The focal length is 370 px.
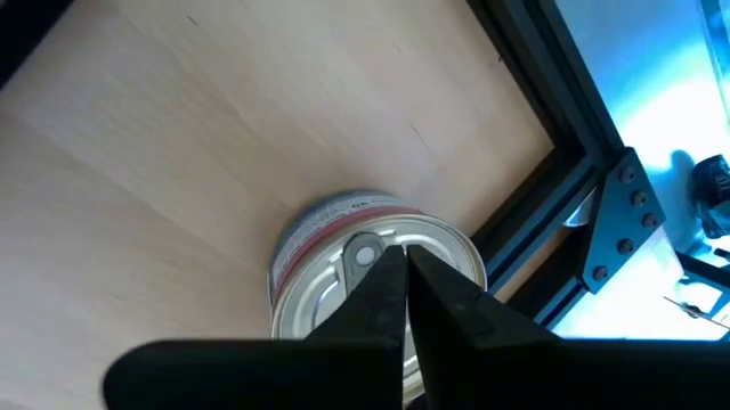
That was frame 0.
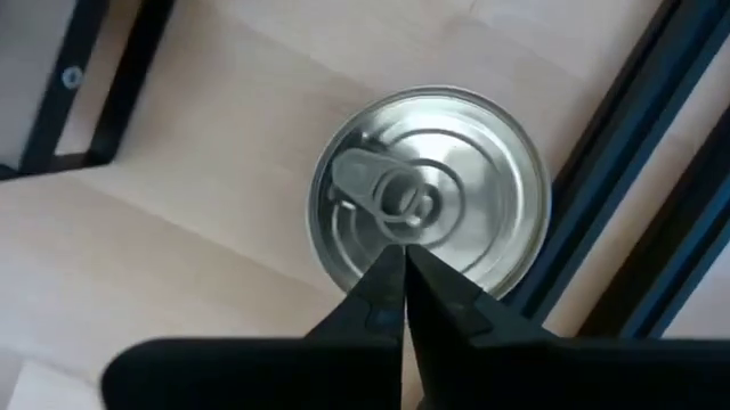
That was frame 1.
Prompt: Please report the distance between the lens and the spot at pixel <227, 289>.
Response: 190 millimetres

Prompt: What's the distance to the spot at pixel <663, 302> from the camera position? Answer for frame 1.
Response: 190 millimetres

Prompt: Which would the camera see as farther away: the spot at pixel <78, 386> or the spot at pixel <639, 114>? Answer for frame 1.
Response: The spot at pixel <78, 386>

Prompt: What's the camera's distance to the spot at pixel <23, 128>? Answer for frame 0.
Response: 123 millimetres

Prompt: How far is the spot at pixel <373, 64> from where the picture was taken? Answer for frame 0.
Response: 155 millimetres

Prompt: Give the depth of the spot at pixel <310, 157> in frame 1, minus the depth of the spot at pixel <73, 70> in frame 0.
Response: 54 millimetres

